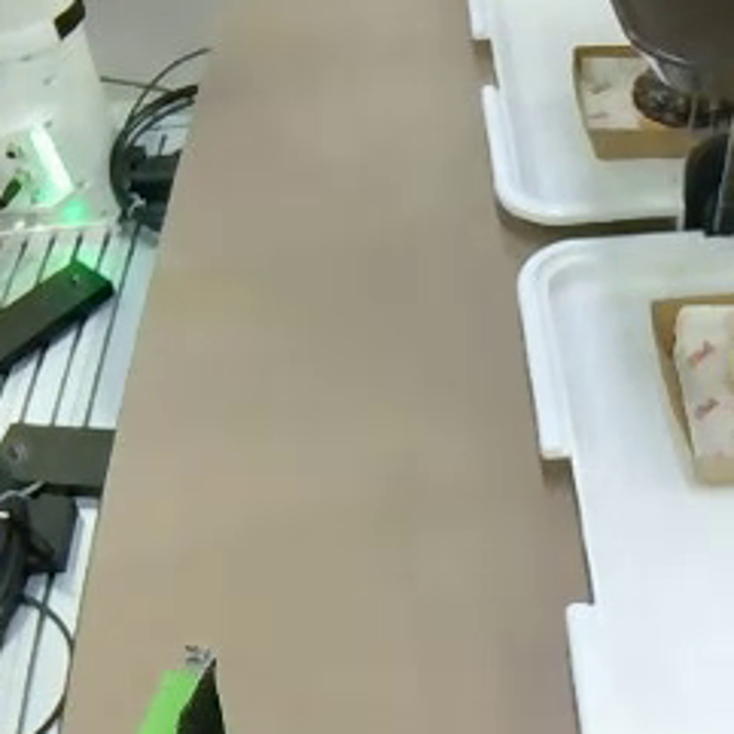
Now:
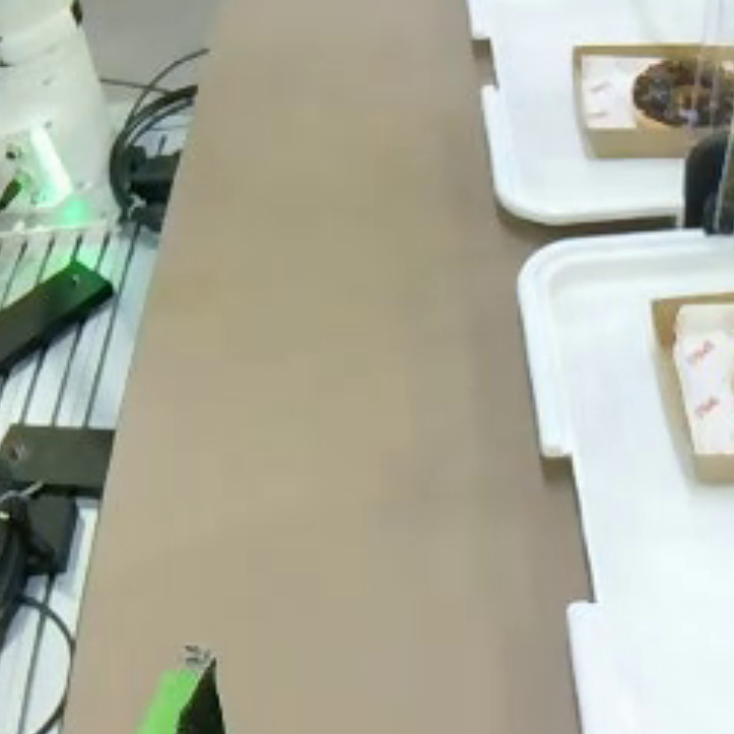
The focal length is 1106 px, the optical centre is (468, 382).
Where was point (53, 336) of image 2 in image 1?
[53, 335]
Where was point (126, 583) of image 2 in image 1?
[125, 583]
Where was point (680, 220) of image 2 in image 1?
[681, 222]
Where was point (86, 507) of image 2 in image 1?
[86, 506]
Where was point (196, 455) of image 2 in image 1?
[196, 455]
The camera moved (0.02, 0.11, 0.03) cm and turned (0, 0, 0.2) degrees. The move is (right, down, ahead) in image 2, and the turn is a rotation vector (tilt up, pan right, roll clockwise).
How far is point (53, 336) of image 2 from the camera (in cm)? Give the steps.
Same point in image 1: (53, 335)
Lens distortion: too large to triangulate
Depth ≈ 94.6 cm
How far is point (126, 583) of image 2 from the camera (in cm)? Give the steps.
Same point in image 1: (125, 583)
Lens distortion: too large to triangulate
Depth ≈ 57.5 cm
